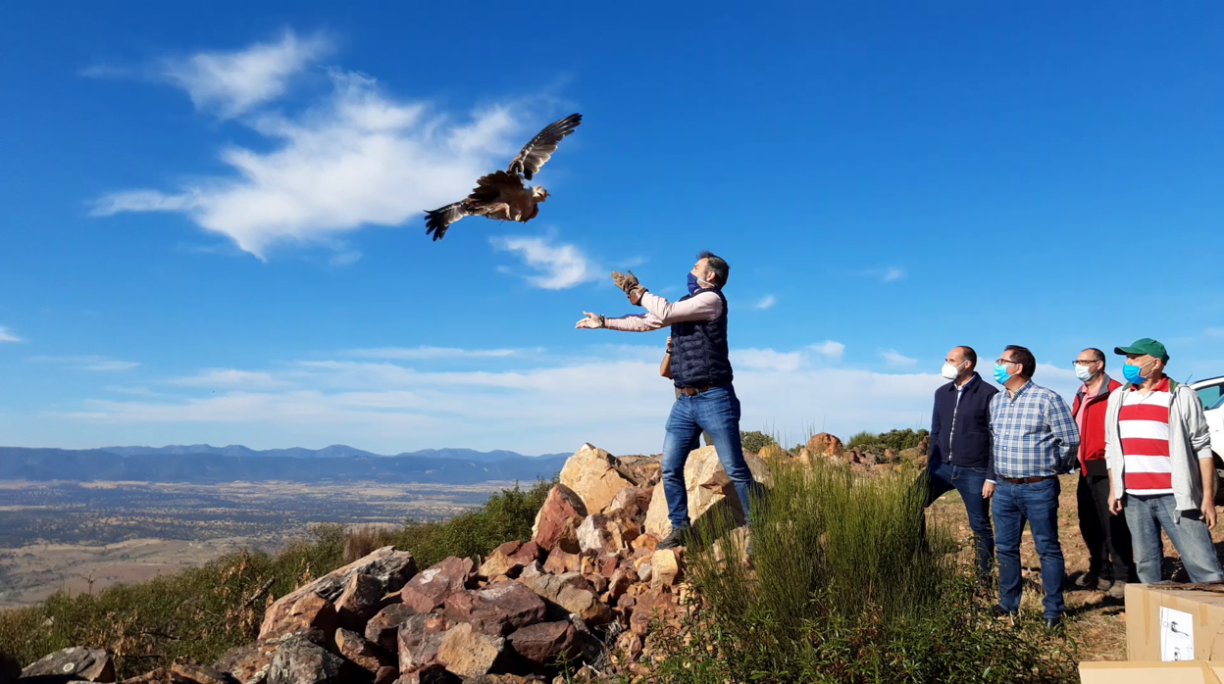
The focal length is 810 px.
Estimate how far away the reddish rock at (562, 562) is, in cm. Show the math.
Edges: (543, 565), (581, 565)
Physical size ≈ 31.6 cm
Apparent size = 581 - 543 = 38 px
Distance = focal length × physical size / apparent size = 810 × 31.6 / 38 = 673.6 cm
